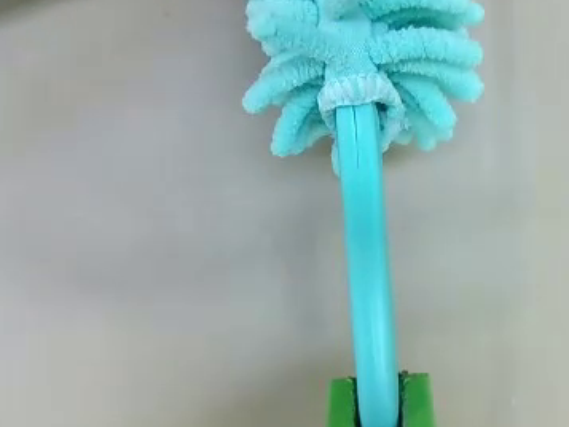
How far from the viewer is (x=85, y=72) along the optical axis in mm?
248

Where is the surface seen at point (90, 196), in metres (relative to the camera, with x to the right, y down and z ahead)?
(-0.086, -0.008, 0.246)

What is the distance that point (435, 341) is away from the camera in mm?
234

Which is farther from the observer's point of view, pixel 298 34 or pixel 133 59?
pixel 133 59

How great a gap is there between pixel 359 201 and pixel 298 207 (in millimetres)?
114

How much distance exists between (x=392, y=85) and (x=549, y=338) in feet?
0.526

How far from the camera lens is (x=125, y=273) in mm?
244

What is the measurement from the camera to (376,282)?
4.87 inches

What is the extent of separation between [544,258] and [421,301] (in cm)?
5.8

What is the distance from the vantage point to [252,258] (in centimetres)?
24.0

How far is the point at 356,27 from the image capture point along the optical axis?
125mm

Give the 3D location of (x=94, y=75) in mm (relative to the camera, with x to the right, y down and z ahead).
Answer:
(-86, -62, 248)

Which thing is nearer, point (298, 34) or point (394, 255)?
point (298, 34)

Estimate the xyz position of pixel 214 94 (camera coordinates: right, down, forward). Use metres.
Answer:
(-0.030, -0.051, 0.244)

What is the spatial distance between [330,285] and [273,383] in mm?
48

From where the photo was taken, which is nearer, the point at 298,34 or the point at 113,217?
the point at 298,34

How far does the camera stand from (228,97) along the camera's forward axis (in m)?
0.243

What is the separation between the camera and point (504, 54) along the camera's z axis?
23.6 centimetres

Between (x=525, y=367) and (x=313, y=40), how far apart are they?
0.585 ft

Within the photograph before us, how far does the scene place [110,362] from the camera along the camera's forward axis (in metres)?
0.243

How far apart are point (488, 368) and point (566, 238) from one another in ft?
0.219
